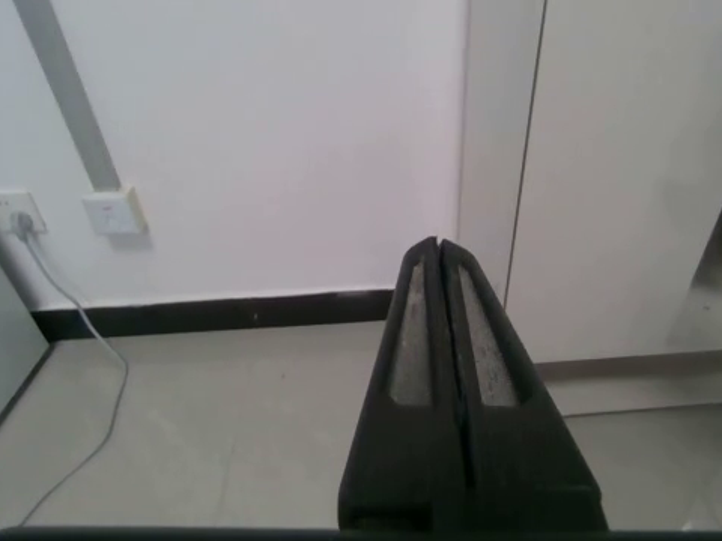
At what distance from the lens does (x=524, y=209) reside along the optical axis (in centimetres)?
43.7

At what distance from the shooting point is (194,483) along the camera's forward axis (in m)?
0.60

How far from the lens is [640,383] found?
2.138ft

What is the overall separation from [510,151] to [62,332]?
28.37 inches

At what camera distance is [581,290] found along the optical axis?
498mm

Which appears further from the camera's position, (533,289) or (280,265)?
(280,265)

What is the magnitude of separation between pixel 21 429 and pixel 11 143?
369 millimetres

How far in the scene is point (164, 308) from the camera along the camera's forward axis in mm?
765

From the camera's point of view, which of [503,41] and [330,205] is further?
[330,205]

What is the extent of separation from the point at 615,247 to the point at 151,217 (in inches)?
22.87

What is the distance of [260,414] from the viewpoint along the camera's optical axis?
2.200ft

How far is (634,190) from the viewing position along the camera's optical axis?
432 millimetres

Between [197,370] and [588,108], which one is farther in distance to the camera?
[197,370]

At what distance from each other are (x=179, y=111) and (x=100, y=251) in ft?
0.80

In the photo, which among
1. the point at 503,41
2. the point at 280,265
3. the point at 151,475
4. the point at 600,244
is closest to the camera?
the point at 503,41

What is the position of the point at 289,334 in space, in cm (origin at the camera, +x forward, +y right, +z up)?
(78.3, -11.2, -10.1)

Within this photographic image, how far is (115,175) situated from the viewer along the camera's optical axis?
0.65 m

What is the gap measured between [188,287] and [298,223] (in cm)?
19.9

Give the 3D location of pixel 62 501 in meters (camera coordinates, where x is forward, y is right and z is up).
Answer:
(0.592, -0.347, -0.270)

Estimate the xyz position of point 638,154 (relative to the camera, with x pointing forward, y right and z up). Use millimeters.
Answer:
(412, 242, 102)

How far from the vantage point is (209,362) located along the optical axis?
74.6 centimetres

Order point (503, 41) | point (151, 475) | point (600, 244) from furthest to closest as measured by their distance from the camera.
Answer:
point (151, 475) > point (600, 244) > point (503, 41)

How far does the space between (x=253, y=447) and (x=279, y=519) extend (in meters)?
0.10
